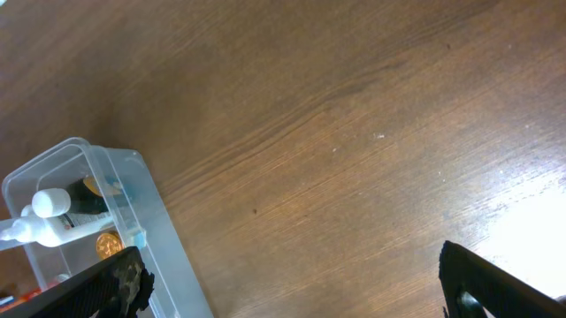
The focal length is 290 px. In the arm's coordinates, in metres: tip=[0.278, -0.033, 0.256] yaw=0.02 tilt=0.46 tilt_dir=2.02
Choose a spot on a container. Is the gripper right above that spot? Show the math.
Container: pixel (75, 160)
Where the gripper would land: (325, 183)
Offset right in the image ≈ -0.294 m
Offset up in the image ≈ 0.028 m
Image right, in the arm's axes = (cos(yaw), sin(yaw)) = (cos(0.02), sin(0.02)) = (1.000, 0.020)
Image up, in the arm's axes = (-sin(yaw), cos(yaw)) = (-0.020, 1.000)
Move = offset right * image right + offset up * image up = -0.294 * (1.000, 0.020) + 0.028 * (-0.020, 1.000) = (-0.295, 0.022) m
Goal = tip + move = (0.278, -0.033) + (-0.295, 0.022) = (-0.017, -0.011) m
Length of the move = sqrt((-0.295)^2 + 0.022^2) = 0.296 m
Lined up (within 0.02 m)? 0.296 >= 0.02, so no
